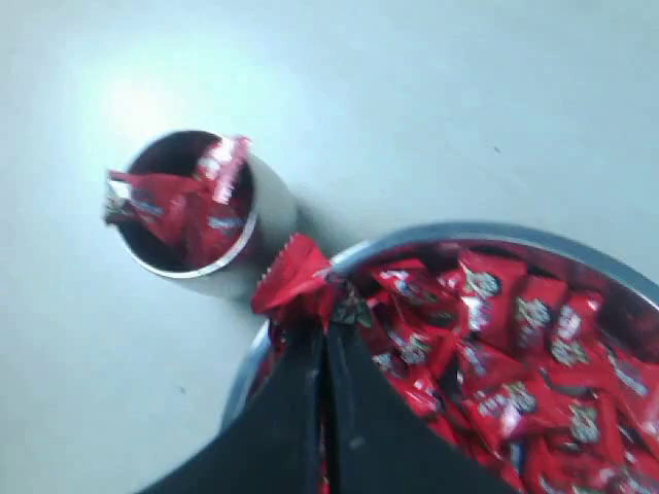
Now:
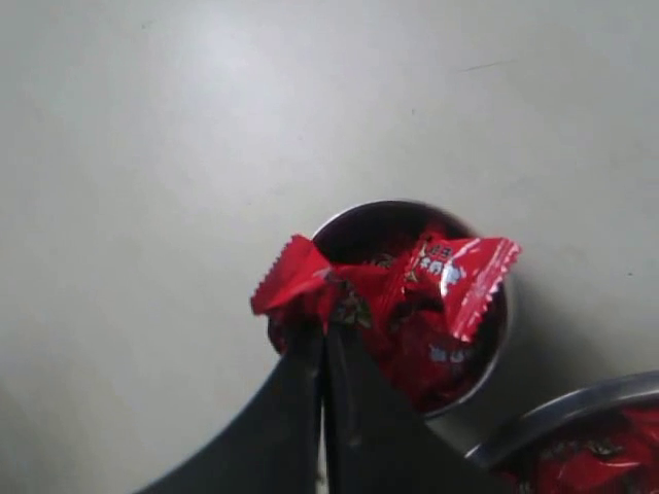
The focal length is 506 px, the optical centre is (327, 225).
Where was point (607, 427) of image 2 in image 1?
[360, 285]
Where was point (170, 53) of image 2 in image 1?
[37, 71]
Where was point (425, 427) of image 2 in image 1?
on the gripper
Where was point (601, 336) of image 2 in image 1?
[367, 235]
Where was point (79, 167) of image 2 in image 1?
out of view
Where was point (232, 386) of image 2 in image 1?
[100, 328]
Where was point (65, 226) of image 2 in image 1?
out of view
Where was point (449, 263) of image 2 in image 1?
[215, 160]
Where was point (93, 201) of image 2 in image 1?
out of view
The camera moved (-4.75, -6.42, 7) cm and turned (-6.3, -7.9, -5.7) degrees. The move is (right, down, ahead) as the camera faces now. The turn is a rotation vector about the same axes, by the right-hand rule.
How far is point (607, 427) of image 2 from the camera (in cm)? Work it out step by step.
Match in image 1: (360, 285)
Lens distortion: small
With the camera's turn undone = (360, 285) rotated by (6.3, 7.9, 5.7) degrees = (427, 236)
Disparity in y = 236 - 427 = -191 px
Pixels from centre = 236 - 225 = 11 px
Depth = (focal length * move down - pixels from centre * move ahead) / disparity = (506 * (-6.42) - 11 * 7) / (-191) = (-3248.52 - 77) / (-191) = -3325.52 / (-191) = 17.4 cm
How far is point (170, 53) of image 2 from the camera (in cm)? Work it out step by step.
Match in image 1: (37, 71)
Lens distortion: small
With the camera's turn undone = (37, 71) rotated by (6.3, 7.9, 5.7) degrees = (132, -4)
Disparity in y = -4 - 53 = -57 px
Pixels from centre = -4 - 225 = -229 px
Depth = (focal length * move down - pixels from centre * move ahead) / disparity = (506 * (-6.42) - (-229) * 7) / (-57) = (-3248.52 - (-1603)) / (-57) = -1645.52 / (-57) = 28.9 cm
